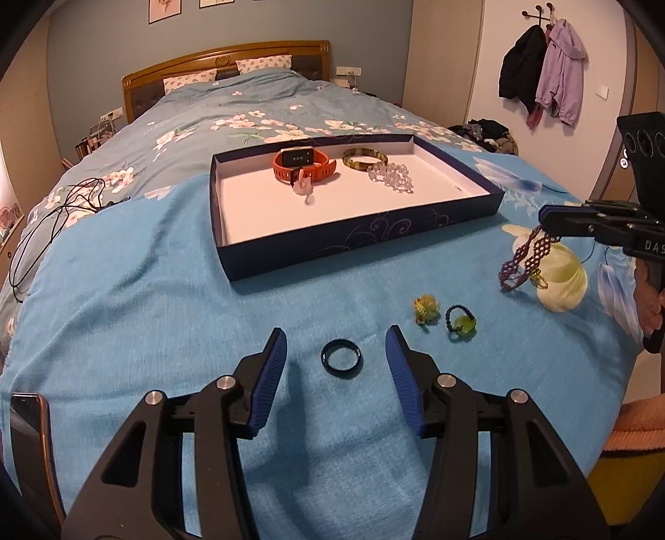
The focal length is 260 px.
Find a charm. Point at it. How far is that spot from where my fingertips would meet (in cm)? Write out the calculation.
Where the fingertips would meet: pixel (335, 334), depth ≈ 13.1 cm
Charm: pixel (426, 306), depth ≈ 15.5 cm
Forward = object depth - fingertip depth = 15.5 - 13.1 = 2.4 cm
Right of the fingertips ≈ 5.8 cm
Down from the fingertips ≈ -1.0 cm
Total distance = sqrt(forward^2 + right^2 + down^2) = sqrt(2.4^2 + 5.8^2 + (-1.0)^2) = 6.4 cm
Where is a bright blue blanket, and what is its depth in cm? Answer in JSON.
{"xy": [132, 306], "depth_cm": 14.3}
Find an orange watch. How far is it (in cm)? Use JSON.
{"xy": [289, 160], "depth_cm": 29.1}
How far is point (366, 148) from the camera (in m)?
0.340
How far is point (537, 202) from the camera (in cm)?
30.9
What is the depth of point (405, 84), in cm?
211.1
